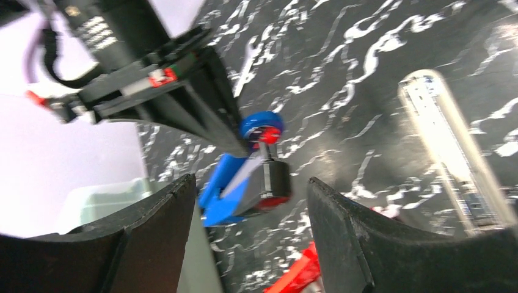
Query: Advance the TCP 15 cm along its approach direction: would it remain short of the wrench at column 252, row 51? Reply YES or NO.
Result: YES
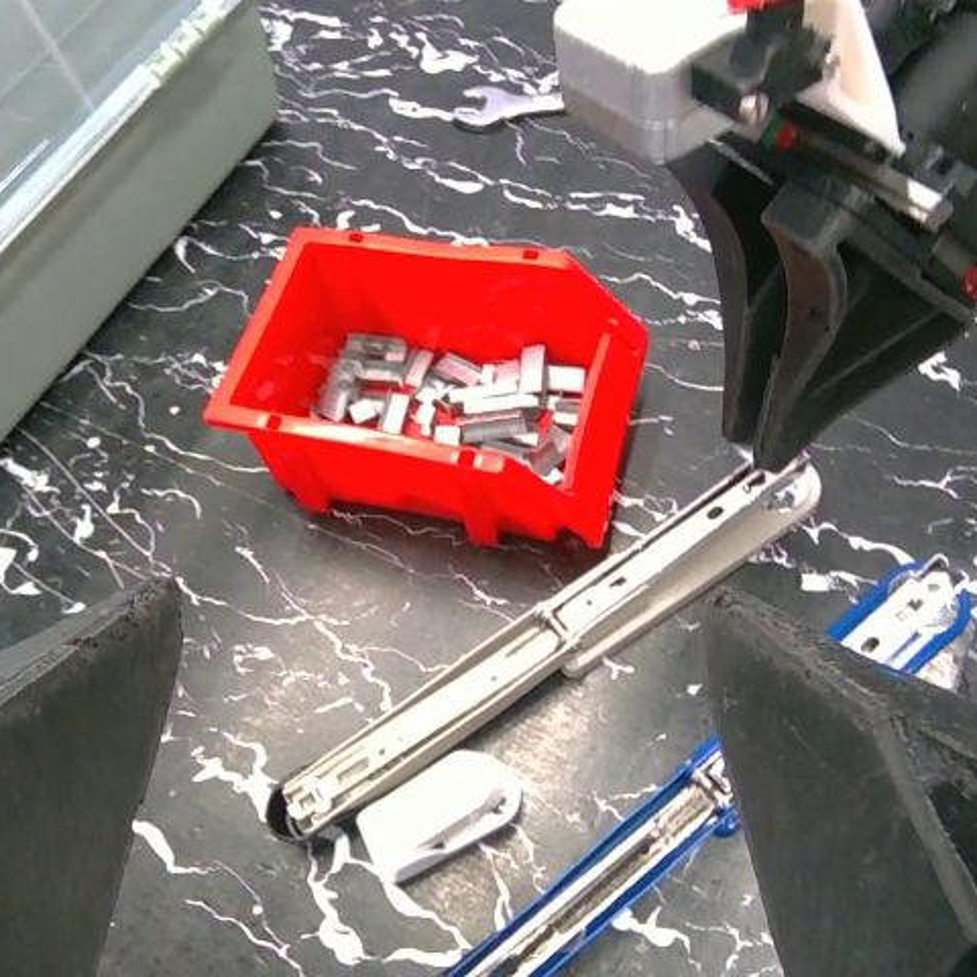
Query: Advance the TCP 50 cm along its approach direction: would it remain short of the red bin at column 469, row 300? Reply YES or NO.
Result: NO
